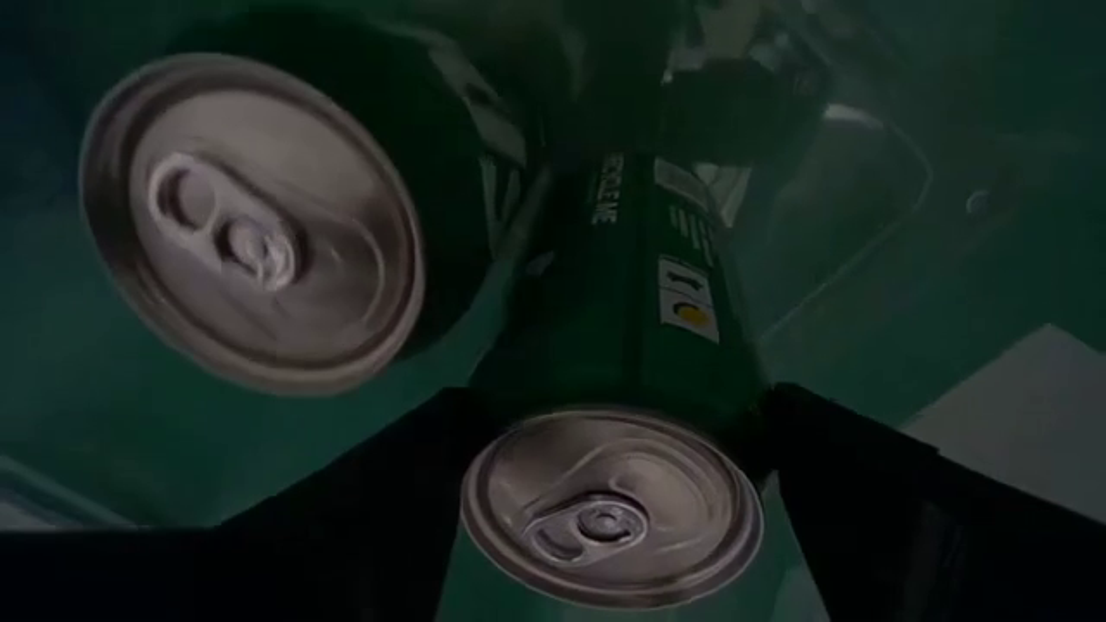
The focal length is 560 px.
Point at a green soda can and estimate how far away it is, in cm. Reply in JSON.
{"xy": [612, 519], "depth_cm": 9.9}
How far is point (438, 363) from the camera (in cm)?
24.9
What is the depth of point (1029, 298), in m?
0.20
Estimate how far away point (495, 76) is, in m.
0.18
